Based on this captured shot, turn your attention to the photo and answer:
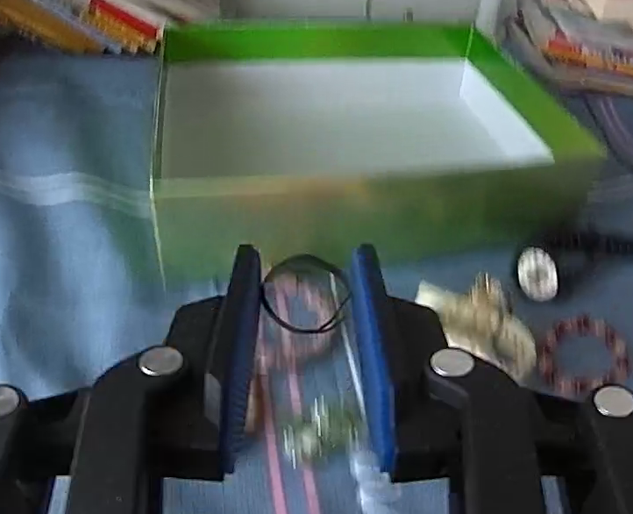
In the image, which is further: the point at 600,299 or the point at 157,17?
the point at 157,17

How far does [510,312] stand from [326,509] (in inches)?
6.27

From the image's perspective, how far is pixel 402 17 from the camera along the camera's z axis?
0.662 meters

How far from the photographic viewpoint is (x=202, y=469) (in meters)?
0.071

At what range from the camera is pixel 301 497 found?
0.226 m

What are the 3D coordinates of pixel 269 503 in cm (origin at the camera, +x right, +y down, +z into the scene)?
(-1.9, 11.1, 22.3)

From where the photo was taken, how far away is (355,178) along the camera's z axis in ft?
0.891

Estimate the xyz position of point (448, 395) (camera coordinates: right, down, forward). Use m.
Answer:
(0.019, 0.021, 0.078)

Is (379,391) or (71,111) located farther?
(71,111)

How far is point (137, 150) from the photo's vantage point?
1.263 feet

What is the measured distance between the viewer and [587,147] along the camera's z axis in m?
0.319

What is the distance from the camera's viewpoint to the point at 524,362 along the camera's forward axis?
255 millimetres

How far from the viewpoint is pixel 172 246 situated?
0.919 feet

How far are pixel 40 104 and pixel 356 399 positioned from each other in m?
0.357

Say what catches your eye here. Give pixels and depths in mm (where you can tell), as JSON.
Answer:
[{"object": "black watch", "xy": [553, 263], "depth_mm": 301}, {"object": "thin black ring", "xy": [300, 300]}, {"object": "cream watch", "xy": [486, 326], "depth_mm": 283}, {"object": "red bead bracelet", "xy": [582, 355]}]

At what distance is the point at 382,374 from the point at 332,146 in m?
0.346

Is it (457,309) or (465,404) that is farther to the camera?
(457,309)
